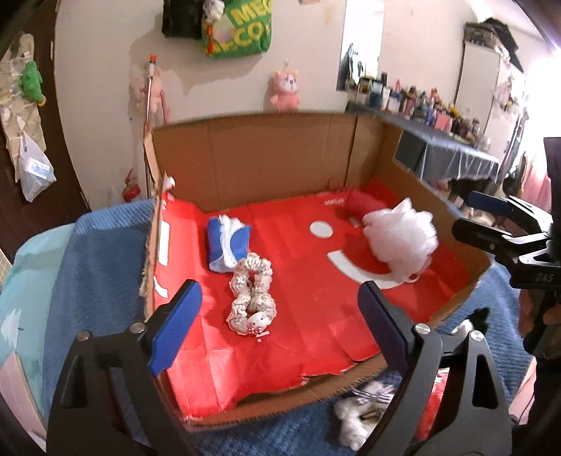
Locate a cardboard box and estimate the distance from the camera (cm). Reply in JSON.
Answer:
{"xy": [274, 165], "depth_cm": 29.4}

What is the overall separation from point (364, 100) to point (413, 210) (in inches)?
45.18

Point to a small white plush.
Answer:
(358, 417)

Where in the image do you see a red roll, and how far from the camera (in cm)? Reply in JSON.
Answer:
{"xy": [361, 203], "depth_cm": 29.8}

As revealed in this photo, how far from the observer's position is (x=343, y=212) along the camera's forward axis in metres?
0.33

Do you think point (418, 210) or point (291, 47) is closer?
point (418, 210)

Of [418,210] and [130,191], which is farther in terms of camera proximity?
[130,191]

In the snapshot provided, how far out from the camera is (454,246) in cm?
22.7

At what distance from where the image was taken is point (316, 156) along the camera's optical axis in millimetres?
306

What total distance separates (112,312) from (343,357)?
0.797 ft

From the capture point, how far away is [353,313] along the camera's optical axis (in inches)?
7.87

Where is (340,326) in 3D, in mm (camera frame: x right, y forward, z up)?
(61, 189, -101)

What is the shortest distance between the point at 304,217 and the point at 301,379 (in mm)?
217

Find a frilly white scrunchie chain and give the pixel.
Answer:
(252, 291)

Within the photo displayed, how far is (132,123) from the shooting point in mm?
923

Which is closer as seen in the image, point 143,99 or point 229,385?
point 229,385

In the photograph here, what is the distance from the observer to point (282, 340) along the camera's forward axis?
0.18 meters

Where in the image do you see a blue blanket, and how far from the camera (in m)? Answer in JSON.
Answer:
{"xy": [102, 267], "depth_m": 0.212}

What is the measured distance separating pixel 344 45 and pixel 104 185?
176.5cm

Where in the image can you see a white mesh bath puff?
(401,235)

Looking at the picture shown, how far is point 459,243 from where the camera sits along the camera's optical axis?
218 mm

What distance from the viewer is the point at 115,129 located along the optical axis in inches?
35.55

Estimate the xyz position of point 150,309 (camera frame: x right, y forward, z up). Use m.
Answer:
(-0.093, 0.128, -0.062)
